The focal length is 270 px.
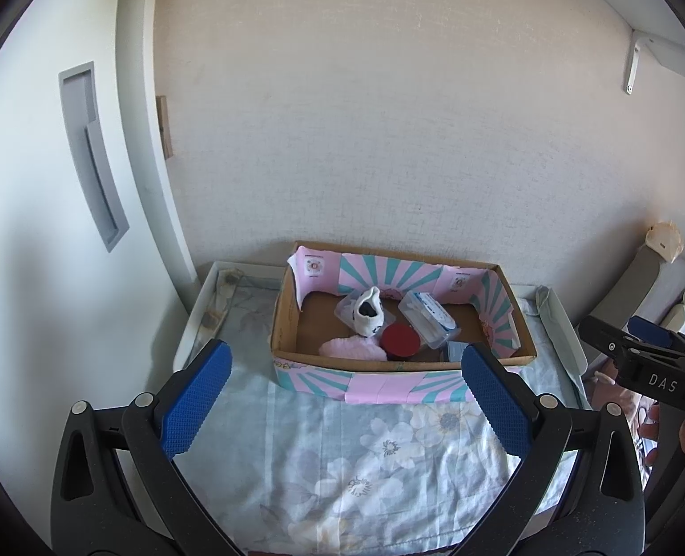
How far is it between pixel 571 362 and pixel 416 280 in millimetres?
381

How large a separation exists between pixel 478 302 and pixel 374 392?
27.0 centimetres

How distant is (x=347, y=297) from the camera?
460 mm

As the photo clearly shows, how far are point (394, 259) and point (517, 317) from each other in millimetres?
219

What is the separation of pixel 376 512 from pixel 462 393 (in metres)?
0.203

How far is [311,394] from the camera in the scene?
1.191 feet

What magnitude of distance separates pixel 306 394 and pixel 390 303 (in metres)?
0.210

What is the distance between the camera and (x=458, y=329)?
42.5cm

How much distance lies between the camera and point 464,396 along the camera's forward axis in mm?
343

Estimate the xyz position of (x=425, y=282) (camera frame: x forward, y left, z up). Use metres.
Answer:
(0.449, -0.140, -0.008)

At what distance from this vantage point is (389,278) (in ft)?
1.461

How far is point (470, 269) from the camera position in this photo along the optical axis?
43.0 centimetres

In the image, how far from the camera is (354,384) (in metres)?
0.321

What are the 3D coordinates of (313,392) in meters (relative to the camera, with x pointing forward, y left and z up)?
(0.357, 0.040, -0.160)

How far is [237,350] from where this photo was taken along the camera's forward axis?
39.6 cm

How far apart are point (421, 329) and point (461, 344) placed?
70mm

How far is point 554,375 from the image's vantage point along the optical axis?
1.270 ft

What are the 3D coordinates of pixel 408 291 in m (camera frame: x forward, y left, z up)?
(0.460, -0.113, -0.023)
